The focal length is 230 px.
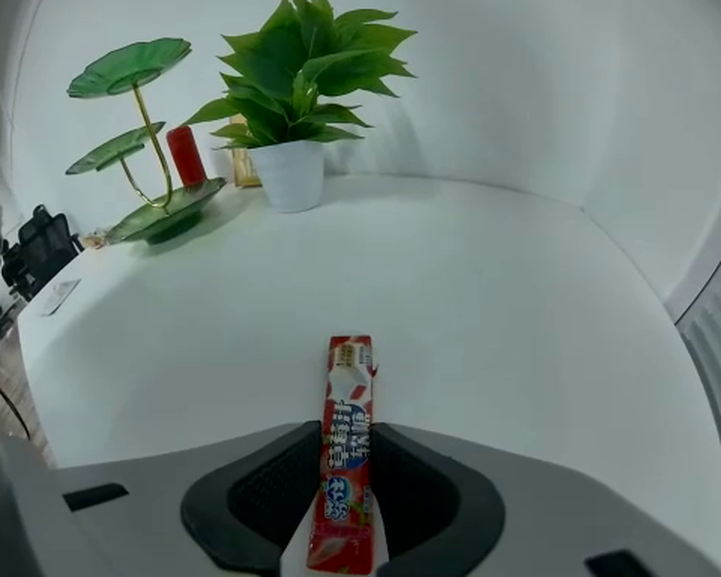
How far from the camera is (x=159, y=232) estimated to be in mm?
277

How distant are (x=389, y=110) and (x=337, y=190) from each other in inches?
7.22

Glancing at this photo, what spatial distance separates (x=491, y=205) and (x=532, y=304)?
21.5cm

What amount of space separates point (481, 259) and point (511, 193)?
0.268 metres

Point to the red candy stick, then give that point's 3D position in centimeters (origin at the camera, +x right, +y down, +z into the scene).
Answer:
(347, 376), at (-0.7, 4.7, 11.5)

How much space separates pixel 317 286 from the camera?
0.189m

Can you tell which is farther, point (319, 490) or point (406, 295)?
point (406, 295)

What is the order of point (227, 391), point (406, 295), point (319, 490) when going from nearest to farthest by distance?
point (319, 490) < point (227, 391) < point (406, 295)

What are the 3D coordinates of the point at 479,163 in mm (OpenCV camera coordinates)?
(221, -235, 377)

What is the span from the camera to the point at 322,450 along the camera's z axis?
0.303 feet

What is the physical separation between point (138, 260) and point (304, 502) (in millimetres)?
408

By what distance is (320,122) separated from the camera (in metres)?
0.231

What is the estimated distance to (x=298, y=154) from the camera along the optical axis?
0.260m

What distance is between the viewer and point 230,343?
0.148 m

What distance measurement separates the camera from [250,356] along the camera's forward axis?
13.9 centimetres

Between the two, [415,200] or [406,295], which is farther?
[415,200]

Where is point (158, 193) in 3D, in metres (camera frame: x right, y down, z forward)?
(-0.749, -0.382, 0.650)

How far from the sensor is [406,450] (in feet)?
0.246
